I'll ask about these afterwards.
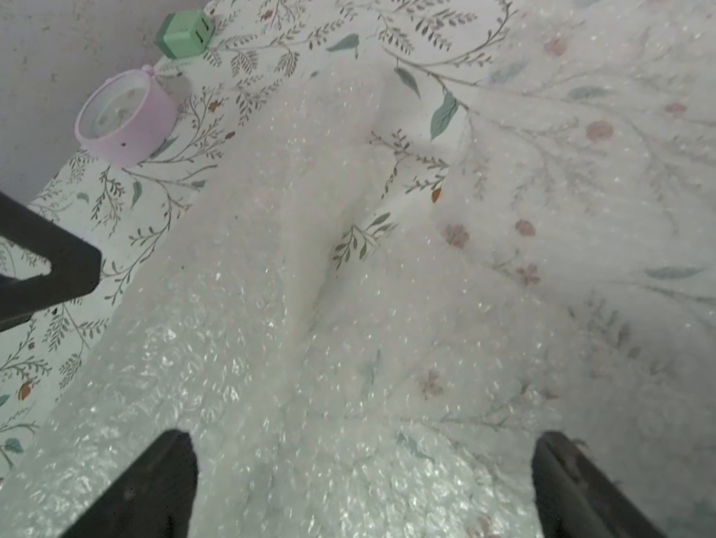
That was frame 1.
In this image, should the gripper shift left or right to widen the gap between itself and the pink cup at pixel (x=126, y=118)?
Right
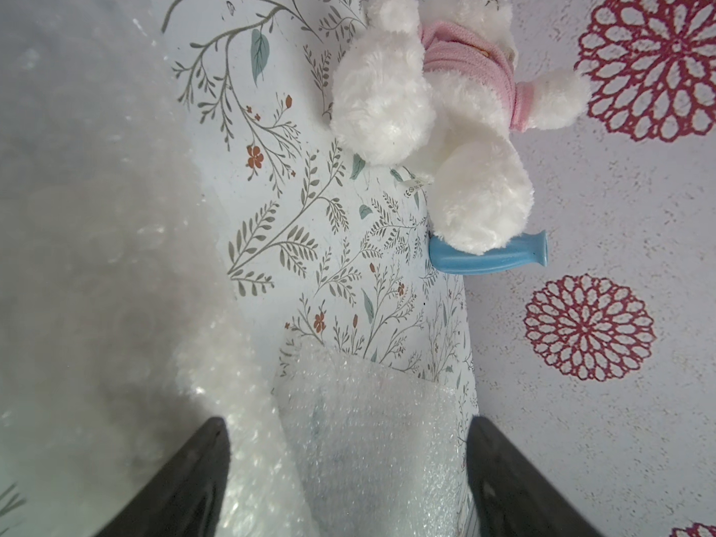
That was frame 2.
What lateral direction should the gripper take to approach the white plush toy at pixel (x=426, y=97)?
Right
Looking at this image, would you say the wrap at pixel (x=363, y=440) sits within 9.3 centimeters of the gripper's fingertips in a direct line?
No
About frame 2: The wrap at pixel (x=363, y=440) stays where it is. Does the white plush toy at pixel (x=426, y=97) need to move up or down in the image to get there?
Down
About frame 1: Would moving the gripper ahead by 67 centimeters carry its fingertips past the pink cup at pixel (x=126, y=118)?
Yes
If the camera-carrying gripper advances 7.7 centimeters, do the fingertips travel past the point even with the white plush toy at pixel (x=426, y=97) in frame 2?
No
